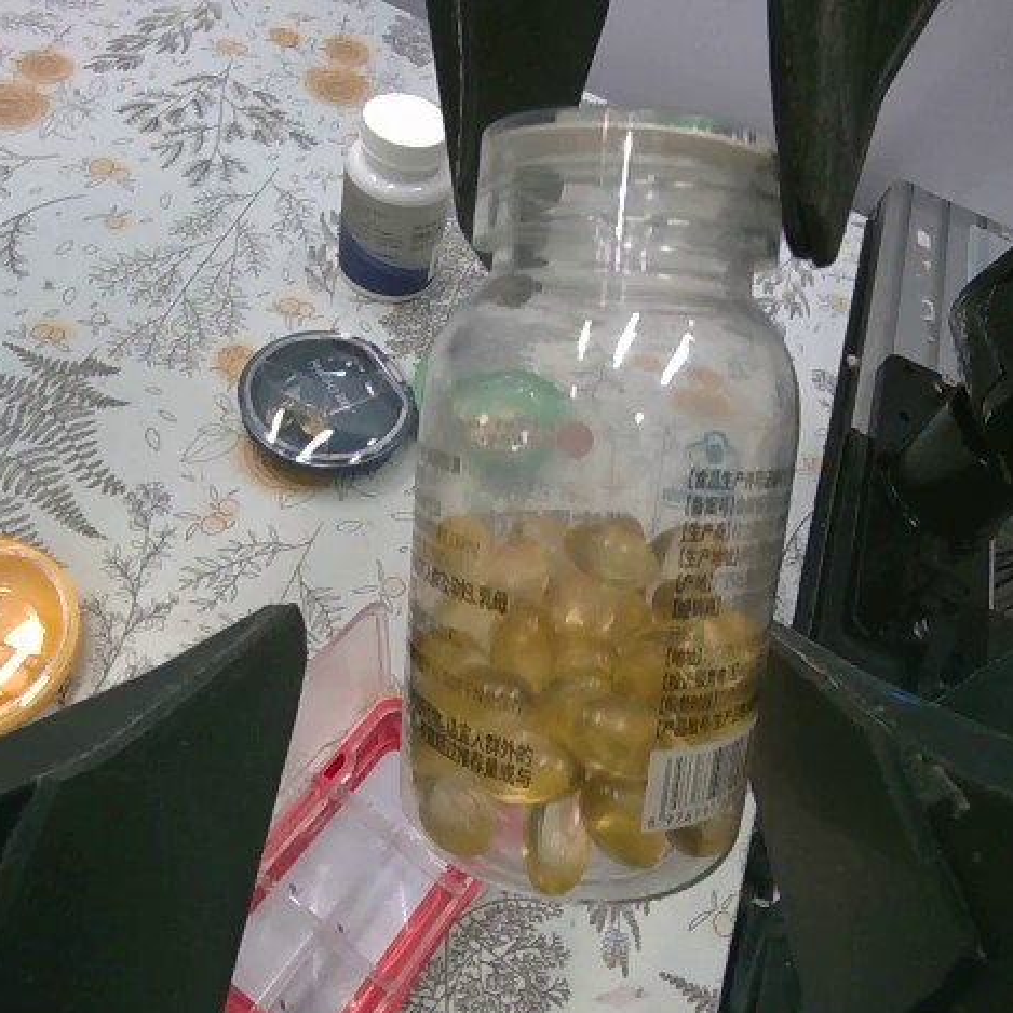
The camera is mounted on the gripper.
What width must the gripper clear to close on the container at (x=610, y=422)? 4.7cm
wondering how long the container at (x=610, y=422) is 9.1cm
